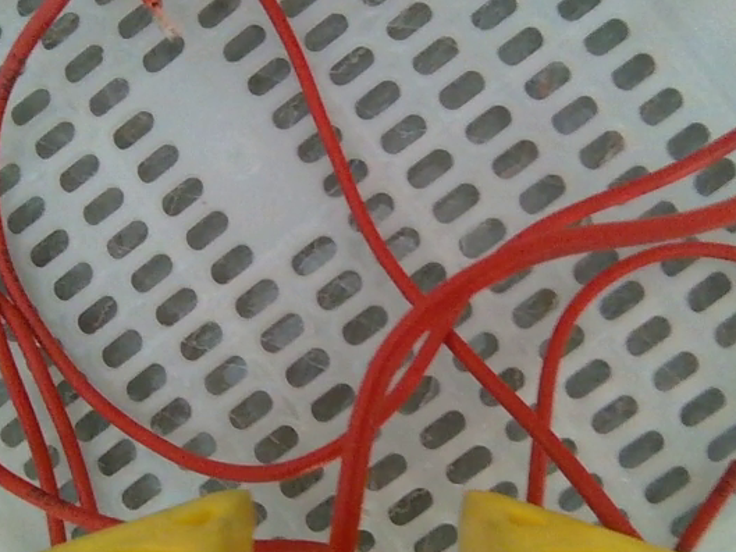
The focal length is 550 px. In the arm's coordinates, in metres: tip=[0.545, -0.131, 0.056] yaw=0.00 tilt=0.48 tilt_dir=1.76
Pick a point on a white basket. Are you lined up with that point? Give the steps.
White basket: at (489, 104)
Going straight down, the gripper lands at: (359, 516)
Error right in the picture ≈ 0.026 m
Error up in the picture ≈ 0.080 m
Picture right, in the arm's axes = (cos(yaw), sin(yaw)) = (cos(0.00), sin(0.00)) = (1.000, 0.000)
Picture up, in the arm's axes = (-sin(yaw), cos(yaw)) = (0.000, 1.000)
Move = error right × picture right + error up × picture up = 0.026 × (1.000, 0.000) + 0.080 × (0.000, 1.000) = (0.026, 0.080) m
Target = tip + move = (0.545, -0.131) + (0.026, 0.080) = (0.571, -0.051) m
Length of the move = √(0.026² + 0.080²) = 0.084 m
Lined up (within 0.02 m)? 0.084 ≥ 0.02, so no
